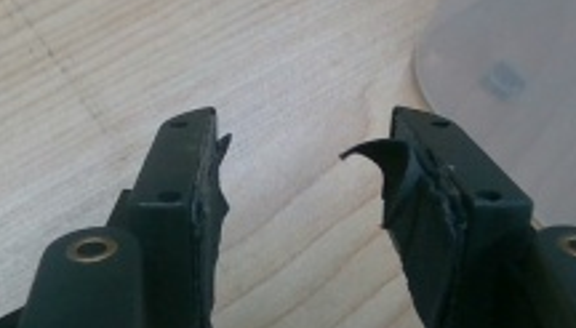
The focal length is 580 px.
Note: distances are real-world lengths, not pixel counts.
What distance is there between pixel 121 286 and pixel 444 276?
0.149 feet

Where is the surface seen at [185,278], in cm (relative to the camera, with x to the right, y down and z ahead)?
(-1.4, 1.6, 8.0)

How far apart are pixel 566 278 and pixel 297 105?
0.348 feet

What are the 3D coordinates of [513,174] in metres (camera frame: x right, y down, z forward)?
(0.063, 0.003, 0.164)

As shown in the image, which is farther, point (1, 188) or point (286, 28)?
point (286, 28)

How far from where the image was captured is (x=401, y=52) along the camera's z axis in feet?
0.590

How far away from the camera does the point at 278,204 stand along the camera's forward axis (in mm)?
152

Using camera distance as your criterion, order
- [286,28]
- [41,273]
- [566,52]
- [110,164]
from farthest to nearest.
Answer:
[286,28] > [110,164] > [566,52] > [41,273]

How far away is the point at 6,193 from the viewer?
0.145 meters

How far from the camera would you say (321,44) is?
0.177 metres

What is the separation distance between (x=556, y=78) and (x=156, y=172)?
9.5cm

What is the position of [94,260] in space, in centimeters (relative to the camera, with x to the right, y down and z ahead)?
(-2.5, 1.2, 7.2)

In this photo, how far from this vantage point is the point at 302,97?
0.168m

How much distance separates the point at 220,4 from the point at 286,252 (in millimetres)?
82

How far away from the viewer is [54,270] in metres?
0.070

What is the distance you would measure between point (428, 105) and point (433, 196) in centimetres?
8.8

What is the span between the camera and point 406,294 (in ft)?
0.479

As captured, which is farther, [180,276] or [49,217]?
[49,217]

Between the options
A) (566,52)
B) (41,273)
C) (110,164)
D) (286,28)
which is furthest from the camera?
(286,28)

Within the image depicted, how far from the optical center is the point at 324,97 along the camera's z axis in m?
0.169

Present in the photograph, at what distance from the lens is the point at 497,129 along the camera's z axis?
159mm

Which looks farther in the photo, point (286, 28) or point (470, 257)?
point (286, 28)
